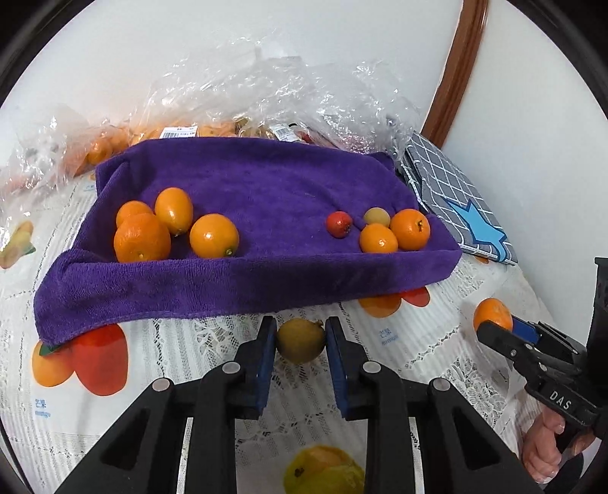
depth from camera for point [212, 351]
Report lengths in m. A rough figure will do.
0.12 m
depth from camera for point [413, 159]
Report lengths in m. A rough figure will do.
0.33 m
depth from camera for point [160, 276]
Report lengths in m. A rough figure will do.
0.11 m
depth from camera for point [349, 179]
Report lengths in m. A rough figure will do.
0.30 m
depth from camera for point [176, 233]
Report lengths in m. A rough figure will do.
0.16 m
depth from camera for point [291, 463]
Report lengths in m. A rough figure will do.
0.09 m
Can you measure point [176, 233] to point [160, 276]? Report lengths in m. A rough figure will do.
0.06 m
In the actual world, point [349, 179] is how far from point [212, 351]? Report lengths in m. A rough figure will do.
0.27 m
